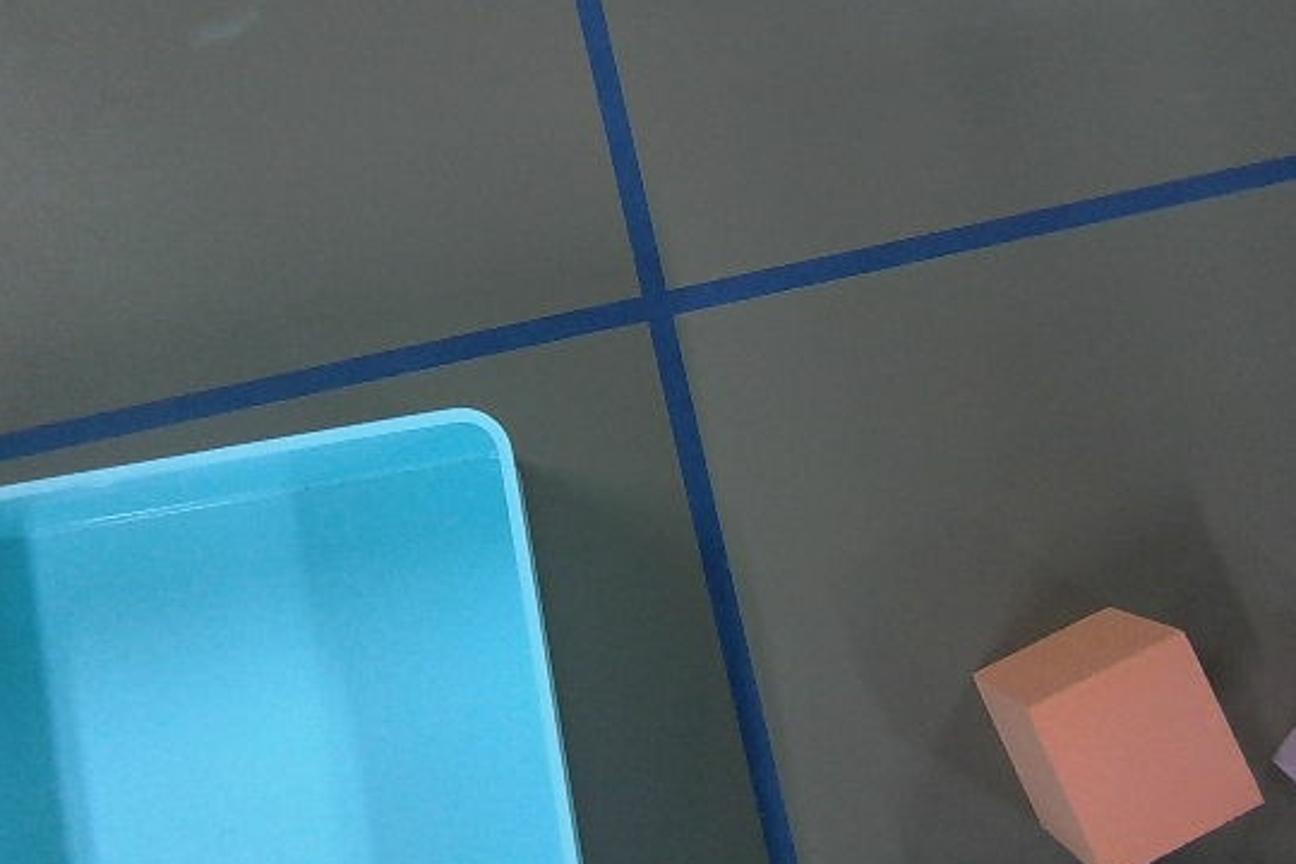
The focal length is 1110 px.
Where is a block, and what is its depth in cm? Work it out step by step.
Pixel: (1107, 716)
Opposite edges: (1063, 629), (1172, 848)
Apparent span = sqrt((1172 - 1063)^2 + (848 - 629)^2) = 245 px
True span ≈ 8.2 cm
Distance = focal length * true span / apparent span = 1110 * 8.2 / 245 = 37.2 cm
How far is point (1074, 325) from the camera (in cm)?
44.2
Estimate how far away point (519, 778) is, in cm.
41.0
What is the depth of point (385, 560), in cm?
41.8
